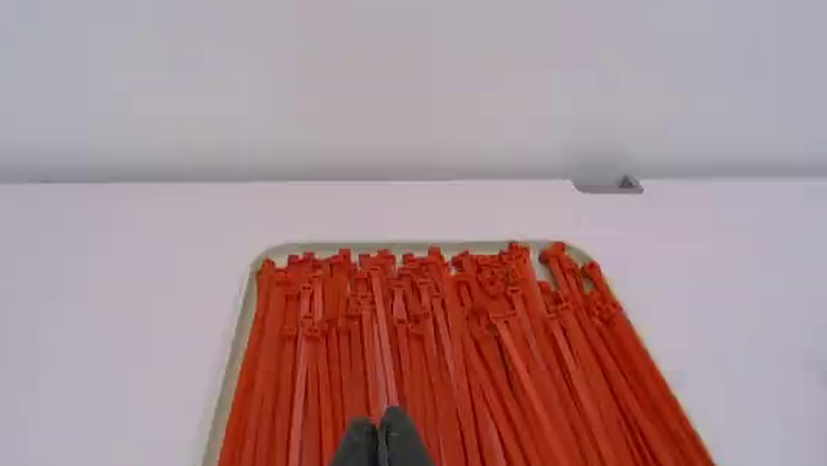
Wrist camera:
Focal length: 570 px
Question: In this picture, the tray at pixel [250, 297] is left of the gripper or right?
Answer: left

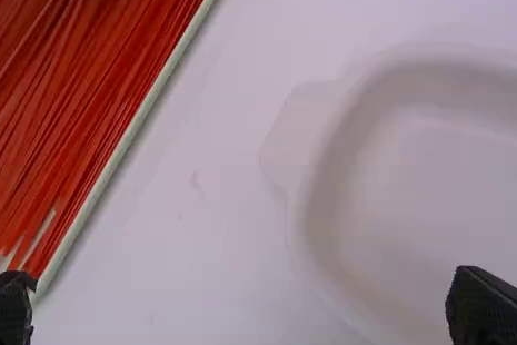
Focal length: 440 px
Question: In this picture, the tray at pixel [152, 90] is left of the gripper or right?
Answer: left

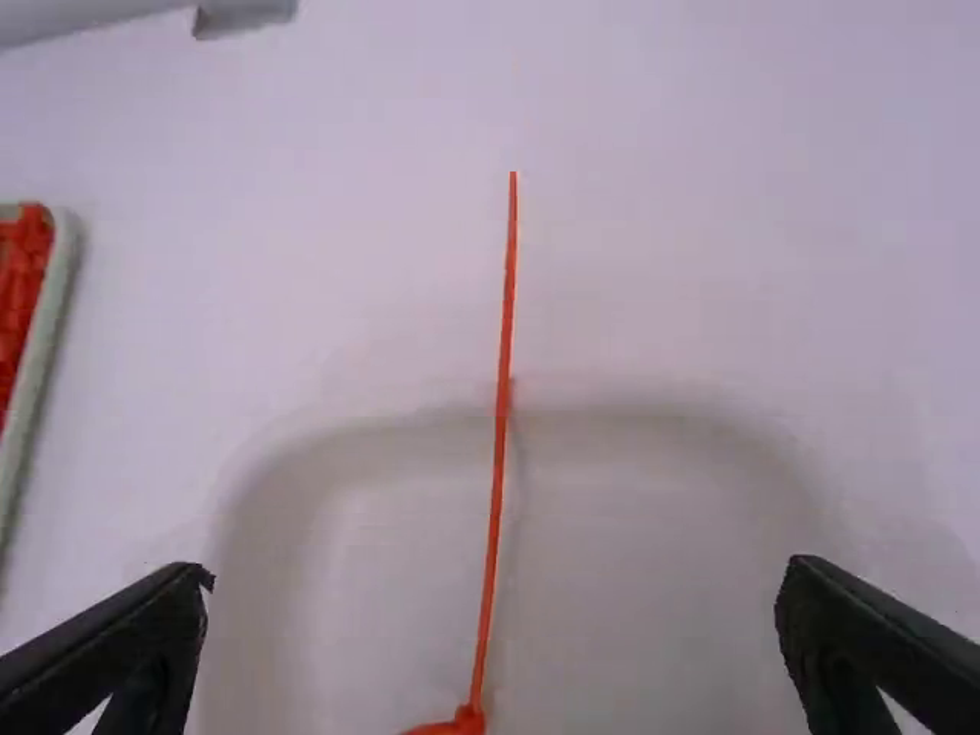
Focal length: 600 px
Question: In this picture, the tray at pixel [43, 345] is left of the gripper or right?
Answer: left

